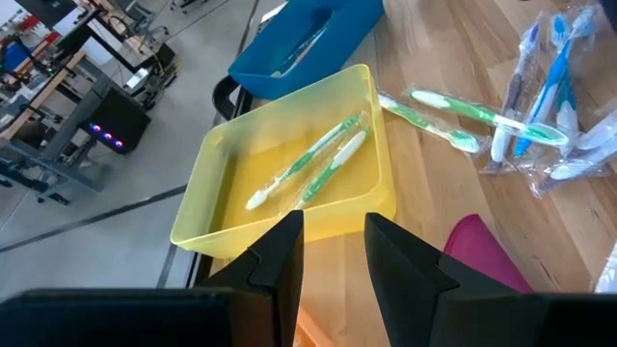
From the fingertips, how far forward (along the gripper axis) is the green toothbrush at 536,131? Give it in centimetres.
about 15.2 cm
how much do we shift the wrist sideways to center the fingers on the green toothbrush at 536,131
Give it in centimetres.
17.3 cm right
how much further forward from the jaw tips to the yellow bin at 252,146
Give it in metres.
about 0.366 m
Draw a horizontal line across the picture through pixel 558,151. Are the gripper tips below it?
yes
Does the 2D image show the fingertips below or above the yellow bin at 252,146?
below
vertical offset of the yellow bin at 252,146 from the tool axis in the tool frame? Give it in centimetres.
6.4 cm down
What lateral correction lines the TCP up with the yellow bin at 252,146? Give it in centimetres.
10.0 cm left
